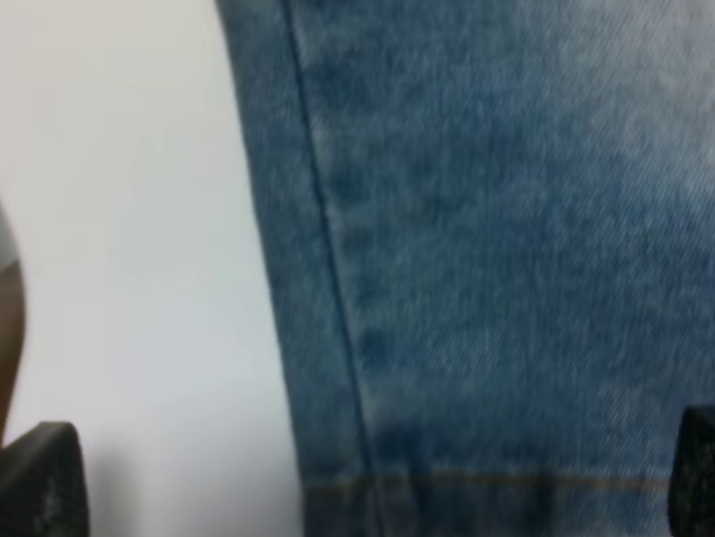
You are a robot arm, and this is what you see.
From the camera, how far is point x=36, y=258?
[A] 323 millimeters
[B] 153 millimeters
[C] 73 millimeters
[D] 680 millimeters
B
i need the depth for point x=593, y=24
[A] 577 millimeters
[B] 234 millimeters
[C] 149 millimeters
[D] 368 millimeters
C
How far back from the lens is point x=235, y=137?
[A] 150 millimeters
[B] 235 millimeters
A
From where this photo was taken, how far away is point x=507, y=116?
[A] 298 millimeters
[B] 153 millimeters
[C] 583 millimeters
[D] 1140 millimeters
B
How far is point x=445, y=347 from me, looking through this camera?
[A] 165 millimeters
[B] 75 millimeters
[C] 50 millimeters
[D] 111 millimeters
A
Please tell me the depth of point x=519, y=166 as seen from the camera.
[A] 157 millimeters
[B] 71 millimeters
A
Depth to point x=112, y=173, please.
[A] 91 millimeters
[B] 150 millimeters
B
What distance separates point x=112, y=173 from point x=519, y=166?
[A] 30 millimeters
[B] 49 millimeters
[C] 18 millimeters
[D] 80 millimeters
D
